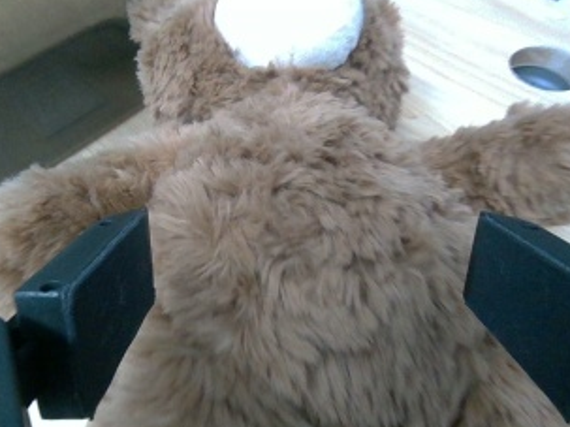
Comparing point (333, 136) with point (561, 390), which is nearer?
point (561, 390)

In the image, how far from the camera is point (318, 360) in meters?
0.106

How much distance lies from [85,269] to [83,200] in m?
0.096

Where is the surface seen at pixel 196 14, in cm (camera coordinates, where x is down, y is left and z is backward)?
(-9.6, 4.3, -19.4)

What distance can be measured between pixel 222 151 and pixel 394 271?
80 mm

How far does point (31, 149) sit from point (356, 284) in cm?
22.3

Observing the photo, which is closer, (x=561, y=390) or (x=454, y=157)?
(x=561, y=390)

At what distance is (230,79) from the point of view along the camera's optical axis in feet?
0.626

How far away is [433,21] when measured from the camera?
0.335 m

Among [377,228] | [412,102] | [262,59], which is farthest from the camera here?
[412,102]

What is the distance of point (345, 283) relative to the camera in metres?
0.119

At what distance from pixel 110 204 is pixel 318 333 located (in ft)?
0.321

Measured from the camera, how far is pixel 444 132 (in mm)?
268

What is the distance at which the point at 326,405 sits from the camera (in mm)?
102

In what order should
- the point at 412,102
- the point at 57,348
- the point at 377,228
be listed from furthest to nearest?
1. the point at 412,102
2. the point at 377,228
3. the point at 57,348

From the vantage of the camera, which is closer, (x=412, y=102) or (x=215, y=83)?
(x=215, y=83)

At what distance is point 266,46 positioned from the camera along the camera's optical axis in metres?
0.189

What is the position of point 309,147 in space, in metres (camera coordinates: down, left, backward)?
(-0.026, -0.009, -0.161)

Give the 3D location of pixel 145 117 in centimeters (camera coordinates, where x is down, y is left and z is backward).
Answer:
(-6.8, 9.9, -28.8)

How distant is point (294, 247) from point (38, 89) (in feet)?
0.611

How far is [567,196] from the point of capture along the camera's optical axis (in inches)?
6.62

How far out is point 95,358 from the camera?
6.9 cm

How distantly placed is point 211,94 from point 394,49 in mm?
99
